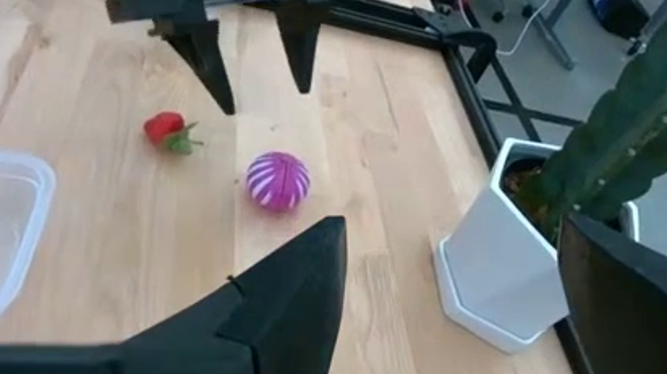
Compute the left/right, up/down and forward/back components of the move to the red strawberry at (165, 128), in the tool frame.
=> 0.215 m left, then 0.089 m down, then 0.335 m forward.
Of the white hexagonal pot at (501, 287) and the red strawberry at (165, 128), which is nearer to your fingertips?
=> The white hexagonal pot.
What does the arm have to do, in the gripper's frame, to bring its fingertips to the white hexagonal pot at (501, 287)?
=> 0.068 m right, then 0.191 m down, then 0.251 m forward.
